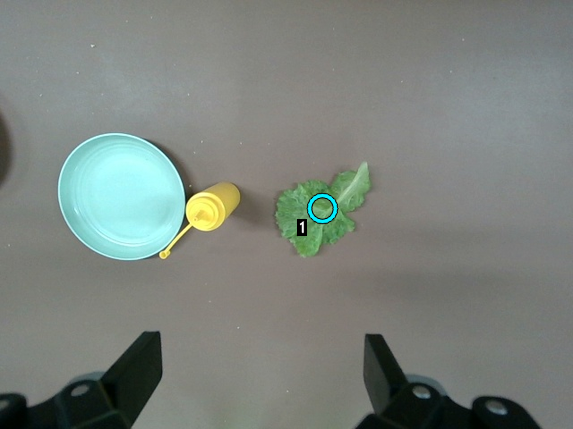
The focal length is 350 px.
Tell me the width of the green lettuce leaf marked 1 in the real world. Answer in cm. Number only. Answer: 10.2
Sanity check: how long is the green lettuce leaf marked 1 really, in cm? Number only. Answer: 15.8
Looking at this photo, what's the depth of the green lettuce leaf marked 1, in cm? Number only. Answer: 53.4
